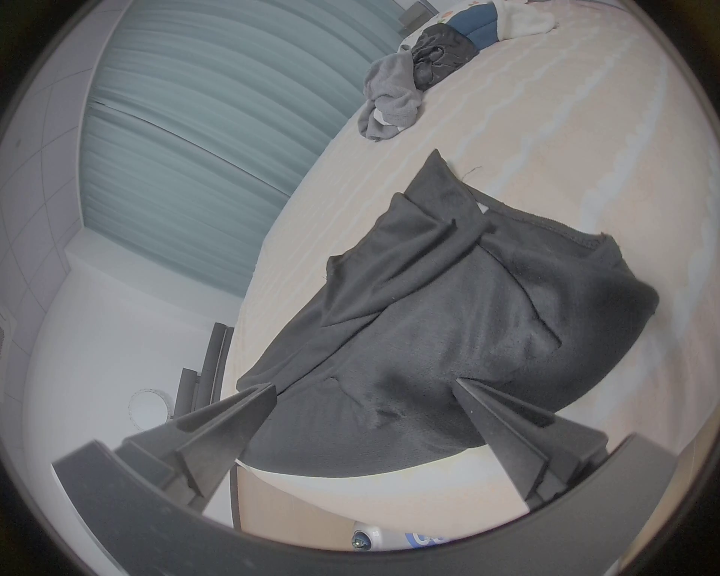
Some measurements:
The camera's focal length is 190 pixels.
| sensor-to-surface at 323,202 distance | 18.8 inches. |
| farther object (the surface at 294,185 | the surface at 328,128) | The surface at 294,185. |
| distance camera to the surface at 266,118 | 40.3 inches. |
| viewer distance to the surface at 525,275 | 3.6 inches. |
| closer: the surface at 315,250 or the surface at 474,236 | The surface at 474,236. |
